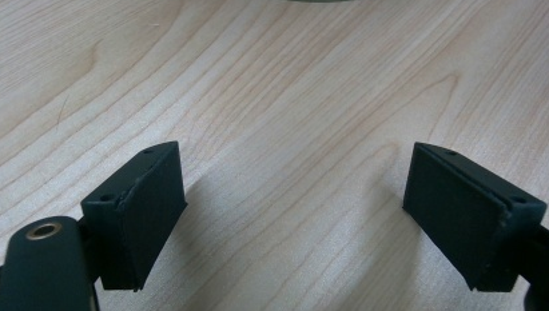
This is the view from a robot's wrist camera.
closest to cam between the surface at <11, 112> and the surface at <162, 291>? Reply in plain English.

The surface at <162, 291>.

closest to cam between the surface at <225, 35> and the surface at <464, 195>? Reply in plain English.

The surface at <464, 195>.

Straight-line distance, the surface at <464, 195> to the surface at <345, 102>, in cm? Reply in plain English.

Somewhere around 6.4 centimetres.

Depth reading at the surface at <247, 24>, in cm? Reply in plain English.

14.1 centimetres from the camera.

Along the viewing direction, how far away is the surface at <345, 102>, in cm? Reply in plain English.

The depth is 12.2 centimetres.

How far off is the surface at <162, 291> from the surface at <11, 112>, in cm? Reply in plain English.

Around 9.9 centimetres, point to point.

